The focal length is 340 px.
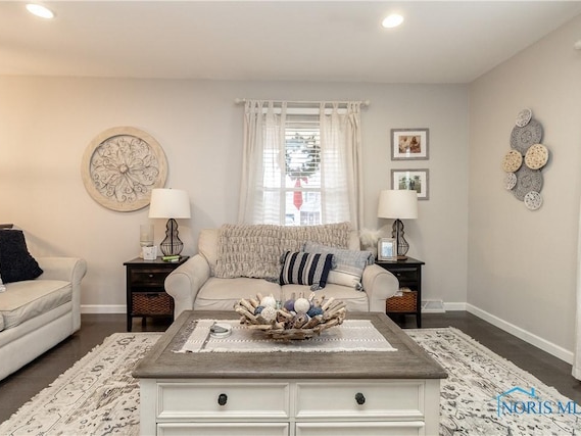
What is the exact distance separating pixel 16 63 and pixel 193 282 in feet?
9.70

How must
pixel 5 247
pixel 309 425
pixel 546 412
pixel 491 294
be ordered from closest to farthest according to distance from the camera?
pixel 309 425 → pixel 546 412 → pixel 5 247 → pixel 491 294

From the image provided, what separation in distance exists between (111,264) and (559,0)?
4.56 meters

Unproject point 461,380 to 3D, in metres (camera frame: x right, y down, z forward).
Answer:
(1.14, 1.09, 2.33)

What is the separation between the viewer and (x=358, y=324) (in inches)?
78.8

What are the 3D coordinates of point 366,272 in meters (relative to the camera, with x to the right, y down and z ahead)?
(0.64, 0.46, 2.93)

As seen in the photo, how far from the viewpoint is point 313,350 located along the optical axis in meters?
1.59

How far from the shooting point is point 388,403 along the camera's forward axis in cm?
142

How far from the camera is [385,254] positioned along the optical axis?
3533 mm

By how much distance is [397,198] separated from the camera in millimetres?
3549

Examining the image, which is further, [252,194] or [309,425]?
[252,194]

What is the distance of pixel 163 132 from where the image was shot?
150 inches

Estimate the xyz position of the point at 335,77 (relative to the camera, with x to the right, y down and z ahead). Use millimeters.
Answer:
(488, -1542, 3754)

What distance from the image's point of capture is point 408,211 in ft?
11.6

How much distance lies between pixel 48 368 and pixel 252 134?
2.78 meters

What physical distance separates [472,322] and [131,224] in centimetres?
382

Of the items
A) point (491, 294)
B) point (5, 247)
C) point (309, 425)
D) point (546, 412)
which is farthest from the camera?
point (491, 294)

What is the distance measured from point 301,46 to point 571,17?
6.72 feet

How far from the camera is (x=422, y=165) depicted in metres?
4.01

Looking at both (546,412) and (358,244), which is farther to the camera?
(358,244)

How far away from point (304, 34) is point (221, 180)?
175cm

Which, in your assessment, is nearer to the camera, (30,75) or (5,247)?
(5,247)

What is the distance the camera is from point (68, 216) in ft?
12.3
